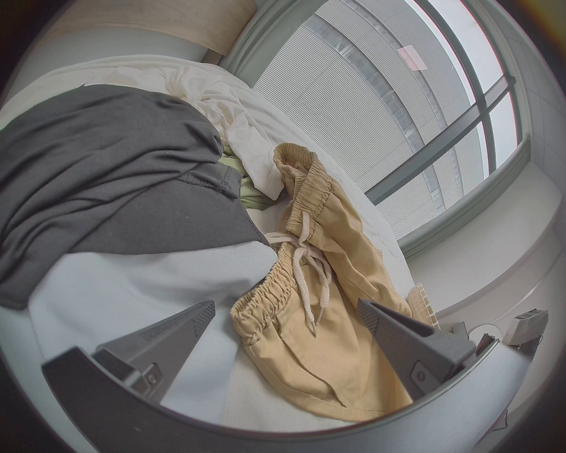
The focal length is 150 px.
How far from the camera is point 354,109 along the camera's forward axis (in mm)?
875

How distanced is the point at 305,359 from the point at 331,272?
98 mm

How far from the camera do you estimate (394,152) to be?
104.3cm

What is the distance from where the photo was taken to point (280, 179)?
0.705 ft

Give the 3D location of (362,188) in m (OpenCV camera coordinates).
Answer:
(0.757, -0.359, 1.314)

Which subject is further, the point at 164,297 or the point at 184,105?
the point at 184,105

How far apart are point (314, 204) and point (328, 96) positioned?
114.8 cm

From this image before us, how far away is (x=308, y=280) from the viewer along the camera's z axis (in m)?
0.15

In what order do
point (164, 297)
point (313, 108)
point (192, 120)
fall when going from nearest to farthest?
point (164, 297), point (192, 120), point (313, 108)

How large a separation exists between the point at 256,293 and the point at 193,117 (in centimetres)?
17.0

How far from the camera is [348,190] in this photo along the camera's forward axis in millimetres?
653

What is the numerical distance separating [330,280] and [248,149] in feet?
0.64

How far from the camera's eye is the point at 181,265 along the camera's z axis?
7.7 cm

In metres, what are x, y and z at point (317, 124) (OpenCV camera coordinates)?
(0.260, -0.751, 0.977)

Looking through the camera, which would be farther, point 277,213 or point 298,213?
point 277,213

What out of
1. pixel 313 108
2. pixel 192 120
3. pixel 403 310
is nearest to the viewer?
pixel 192 120

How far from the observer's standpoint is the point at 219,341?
76 mm

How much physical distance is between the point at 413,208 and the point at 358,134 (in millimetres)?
959

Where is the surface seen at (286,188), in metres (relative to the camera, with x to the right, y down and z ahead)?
(0.007, -0.055, 0.215)

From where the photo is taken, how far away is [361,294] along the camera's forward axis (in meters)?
0.17

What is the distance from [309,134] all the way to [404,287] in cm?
112.7

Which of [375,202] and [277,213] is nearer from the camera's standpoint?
[277,213]

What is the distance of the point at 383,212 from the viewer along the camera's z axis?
4.428 feet
